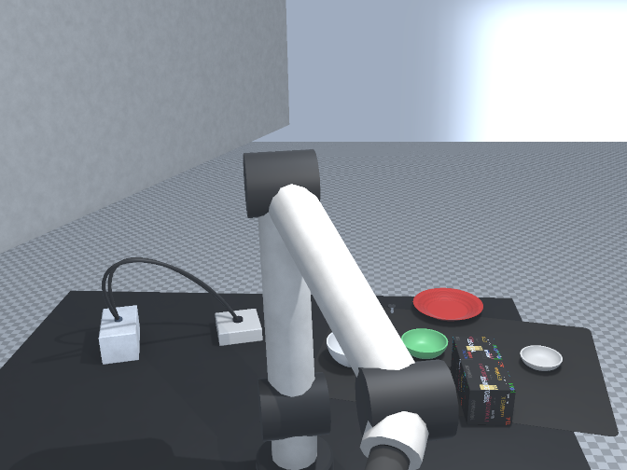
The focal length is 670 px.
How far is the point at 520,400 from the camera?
4.048ft

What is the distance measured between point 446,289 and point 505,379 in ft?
1.523

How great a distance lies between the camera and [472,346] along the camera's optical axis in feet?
4.173

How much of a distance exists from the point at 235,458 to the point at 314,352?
0.351m

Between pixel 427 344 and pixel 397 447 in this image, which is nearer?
pixel 397 447

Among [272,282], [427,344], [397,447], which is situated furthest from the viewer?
[427,344]

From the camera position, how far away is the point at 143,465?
1.085 metres

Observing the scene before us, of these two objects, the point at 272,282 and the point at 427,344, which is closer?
the point at 272,282

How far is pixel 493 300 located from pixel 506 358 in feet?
0.847

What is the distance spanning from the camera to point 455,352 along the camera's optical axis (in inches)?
50.29

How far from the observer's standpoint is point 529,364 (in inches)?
51.63

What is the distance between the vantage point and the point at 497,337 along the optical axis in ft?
4.741

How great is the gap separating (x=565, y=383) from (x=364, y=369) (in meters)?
0.663

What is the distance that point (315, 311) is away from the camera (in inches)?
61.55

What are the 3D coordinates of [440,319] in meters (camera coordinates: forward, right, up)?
(1.510, 0.288, -0.192)

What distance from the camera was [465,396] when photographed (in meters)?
1.185

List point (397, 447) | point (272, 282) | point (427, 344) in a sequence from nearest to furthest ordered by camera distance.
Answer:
1. point (397, 447)
2. point (272, 282)
3. point (427, 344)

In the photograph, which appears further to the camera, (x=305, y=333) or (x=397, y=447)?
(x=305, y=333)

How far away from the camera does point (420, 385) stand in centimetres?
76.7

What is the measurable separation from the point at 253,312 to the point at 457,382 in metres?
0.484

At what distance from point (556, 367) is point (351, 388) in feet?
1.333

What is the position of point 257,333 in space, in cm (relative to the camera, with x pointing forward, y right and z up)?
(143.4, -12.2, -21.3)

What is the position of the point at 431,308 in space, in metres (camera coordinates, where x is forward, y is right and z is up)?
(1.563, 0.277, -0.172)
